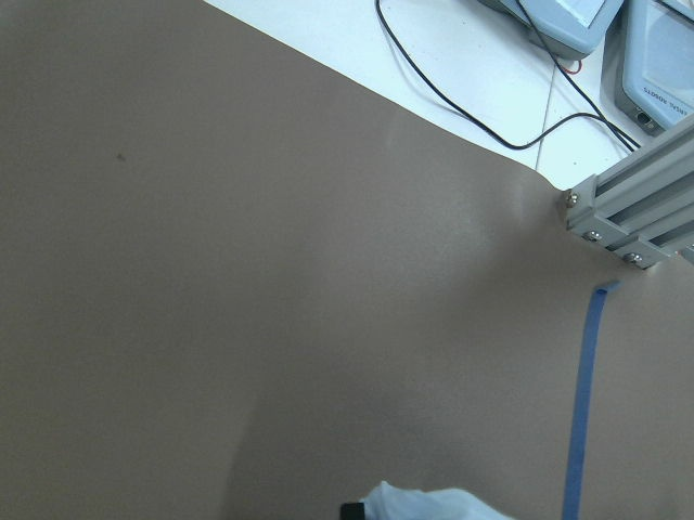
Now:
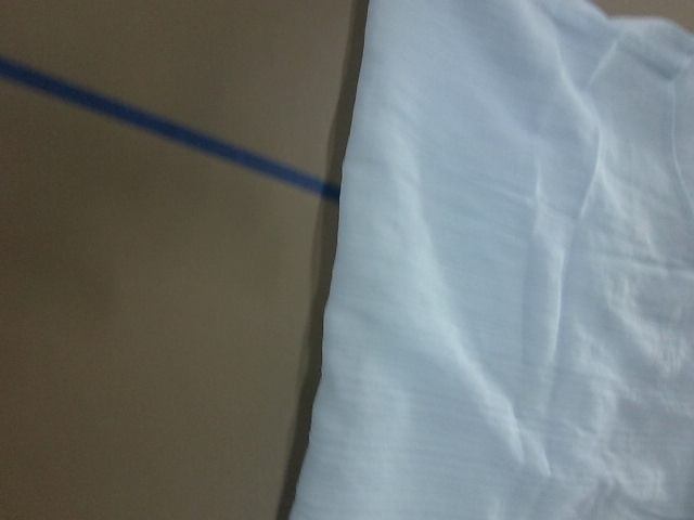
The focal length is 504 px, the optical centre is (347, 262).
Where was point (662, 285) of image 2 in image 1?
out of view
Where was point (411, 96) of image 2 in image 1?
out of view
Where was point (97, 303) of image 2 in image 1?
out of view
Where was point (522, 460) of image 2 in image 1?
out of view
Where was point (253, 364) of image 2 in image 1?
out of view
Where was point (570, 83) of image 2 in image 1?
out of view
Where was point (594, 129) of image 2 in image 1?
out of view
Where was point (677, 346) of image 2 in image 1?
out of view
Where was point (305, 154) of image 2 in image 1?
out of view
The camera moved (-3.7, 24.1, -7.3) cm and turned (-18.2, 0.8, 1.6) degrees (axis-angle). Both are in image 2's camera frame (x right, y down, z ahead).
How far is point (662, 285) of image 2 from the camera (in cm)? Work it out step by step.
Same point in image 1: out of view, so can't triangulate
Estimated depth ≈ 36.1 cm
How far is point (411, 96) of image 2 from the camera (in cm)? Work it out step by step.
Same point in image 1: out of view, so can't triangulate
Estimated depth ≈ 30.2 cm
